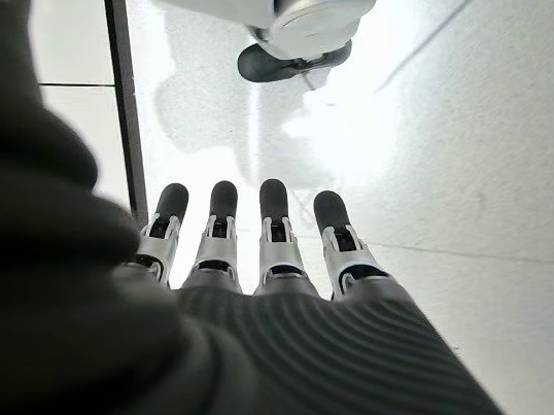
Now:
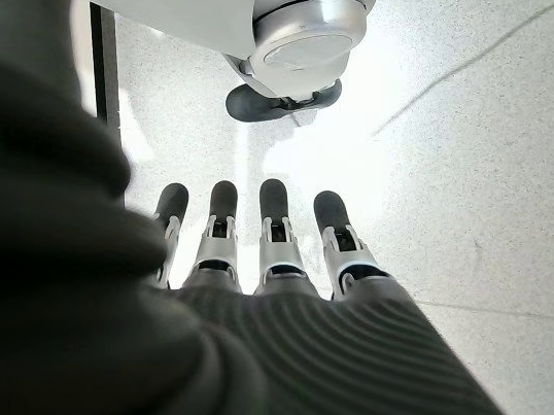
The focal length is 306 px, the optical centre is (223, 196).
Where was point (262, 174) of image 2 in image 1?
[273, 136]
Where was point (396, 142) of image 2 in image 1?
[405, 98]
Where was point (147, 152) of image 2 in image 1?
[161, 117]
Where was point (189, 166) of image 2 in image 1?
[204, 129]
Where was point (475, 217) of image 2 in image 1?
[479, 169]
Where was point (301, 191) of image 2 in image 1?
[311, 149]
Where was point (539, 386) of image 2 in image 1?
[534, 325]
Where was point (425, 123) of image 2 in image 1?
[434, 77]
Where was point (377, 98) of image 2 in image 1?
[387, 53]
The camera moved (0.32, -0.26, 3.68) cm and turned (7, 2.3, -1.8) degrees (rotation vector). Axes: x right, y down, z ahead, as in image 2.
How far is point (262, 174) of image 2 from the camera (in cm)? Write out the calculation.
In image 1: (273, 136)
Lens distortion: small
Without the rotation = (273, 136) rotated by (-7, -2.3, 1.8) degrees = (261, 176)
Shift in y = 176 − 174 = 2 px, too small to triangulate
Depth ≈ 55.2 cm
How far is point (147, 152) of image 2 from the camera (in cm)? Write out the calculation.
In image 1: (161, 117)
Lens distortion: small
Without the rotation = (161, 117) rotated by (-7, -2.3, 1.8) degrees = (152, 153)
Shift in x = 152 − 147 = 5 px, too small to triangulate
Depth ≈ 61.2 cm
